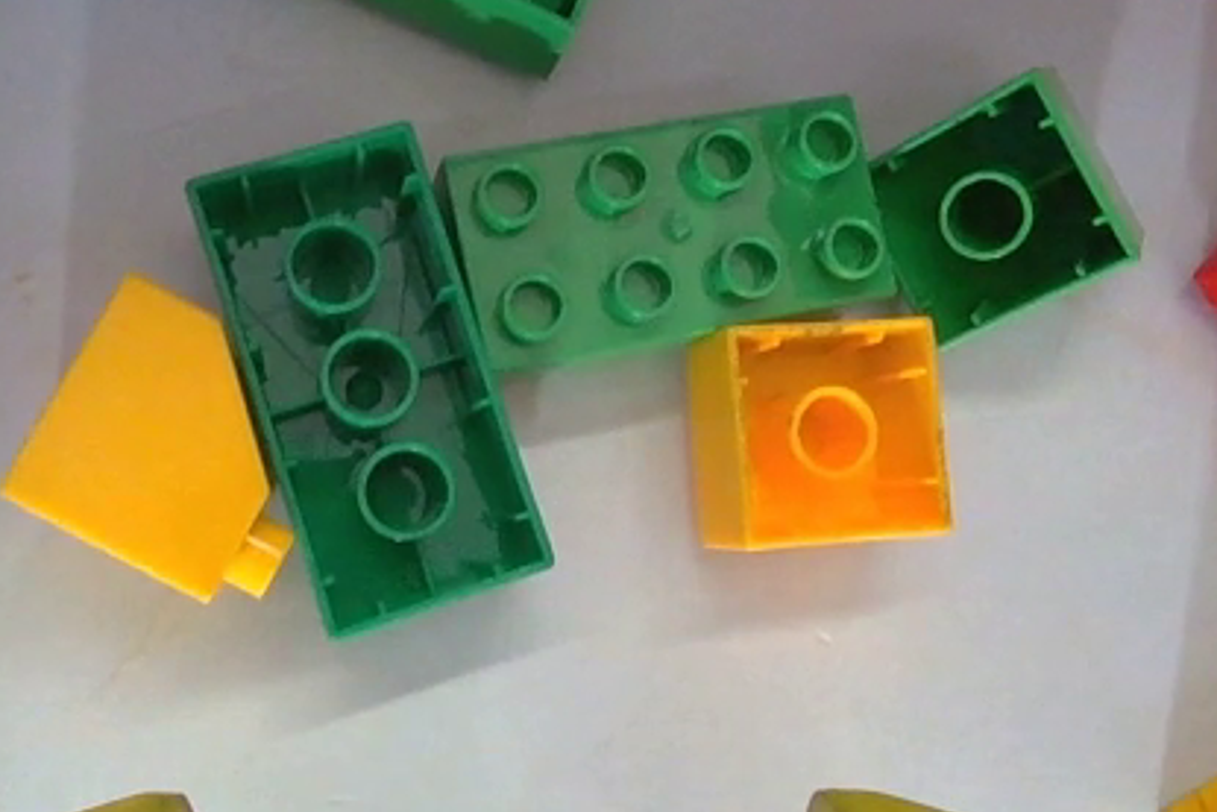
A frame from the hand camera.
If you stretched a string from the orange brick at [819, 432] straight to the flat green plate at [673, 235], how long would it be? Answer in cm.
3.5
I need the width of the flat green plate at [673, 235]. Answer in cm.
3.2
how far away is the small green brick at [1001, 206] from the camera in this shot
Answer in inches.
6.9
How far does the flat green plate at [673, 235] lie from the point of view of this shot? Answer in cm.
16.4
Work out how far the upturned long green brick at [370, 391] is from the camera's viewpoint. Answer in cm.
15.8
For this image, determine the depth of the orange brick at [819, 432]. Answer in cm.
16.6
